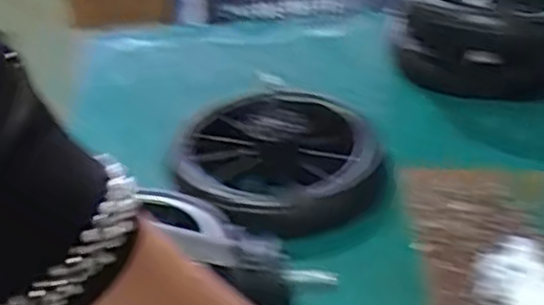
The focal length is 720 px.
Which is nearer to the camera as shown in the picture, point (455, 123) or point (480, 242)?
point (480, 242)

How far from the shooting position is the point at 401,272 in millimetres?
644

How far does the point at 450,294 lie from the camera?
2.041 ft

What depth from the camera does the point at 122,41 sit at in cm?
104.1

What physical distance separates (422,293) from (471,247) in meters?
0.077

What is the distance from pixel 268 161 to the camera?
2.454 ft

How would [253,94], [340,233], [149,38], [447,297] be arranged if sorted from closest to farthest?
[447,297]
[340,233]
[253,94]
[149,38]

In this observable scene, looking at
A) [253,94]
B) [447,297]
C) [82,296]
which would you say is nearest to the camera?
[82,296]

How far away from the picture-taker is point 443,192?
0.723 metres

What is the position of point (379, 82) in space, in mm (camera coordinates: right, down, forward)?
(134, -87, 900)

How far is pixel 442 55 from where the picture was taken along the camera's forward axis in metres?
0.889

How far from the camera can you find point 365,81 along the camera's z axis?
90.2 centimetres

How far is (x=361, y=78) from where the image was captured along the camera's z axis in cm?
90.7

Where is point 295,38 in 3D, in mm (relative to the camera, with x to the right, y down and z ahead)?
(34, -163, 1029)

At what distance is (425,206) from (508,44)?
0.729 feet

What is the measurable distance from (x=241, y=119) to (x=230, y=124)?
13 mm

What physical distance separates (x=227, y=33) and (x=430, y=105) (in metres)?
0.337

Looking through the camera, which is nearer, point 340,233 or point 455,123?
point 340,233

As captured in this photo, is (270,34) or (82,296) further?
(270,34)

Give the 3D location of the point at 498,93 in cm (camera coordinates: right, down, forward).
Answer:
(28.0, -7.3, 88.5)

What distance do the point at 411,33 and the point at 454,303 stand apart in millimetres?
395

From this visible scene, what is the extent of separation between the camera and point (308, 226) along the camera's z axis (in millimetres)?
683

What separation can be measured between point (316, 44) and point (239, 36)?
0.381ft
